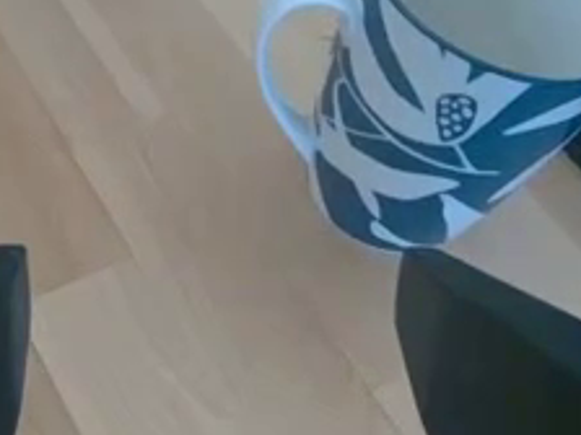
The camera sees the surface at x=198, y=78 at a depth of 36.0 cm.
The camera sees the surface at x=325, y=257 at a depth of 32.5 cm.
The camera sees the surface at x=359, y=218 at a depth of 31.7 cm.
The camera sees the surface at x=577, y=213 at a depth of 37.5 cm.
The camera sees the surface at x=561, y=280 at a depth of 35.2 cm.
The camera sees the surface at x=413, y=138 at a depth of 27.3 cm.
